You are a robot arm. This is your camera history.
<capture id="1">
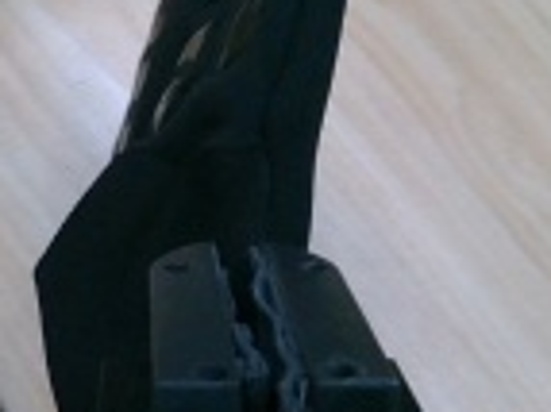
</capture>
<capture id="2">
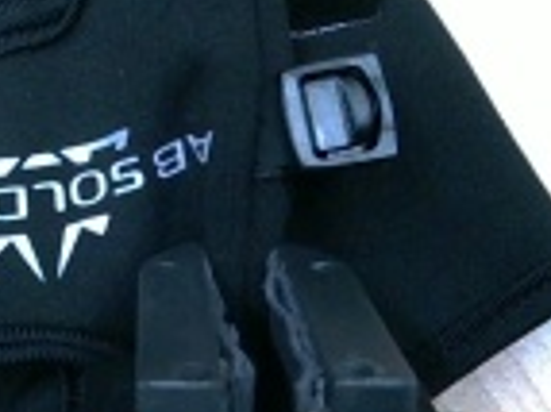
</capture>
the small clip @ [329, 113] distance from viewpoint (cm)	9.7
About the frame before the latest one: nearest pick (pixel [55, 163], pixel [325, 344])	pixel [325, 344]
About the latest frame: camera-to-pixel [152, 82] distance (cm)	9.4
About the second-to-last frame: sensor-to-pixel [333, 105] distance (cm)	29.1
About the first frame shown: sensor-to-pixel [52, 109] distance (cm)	26.0
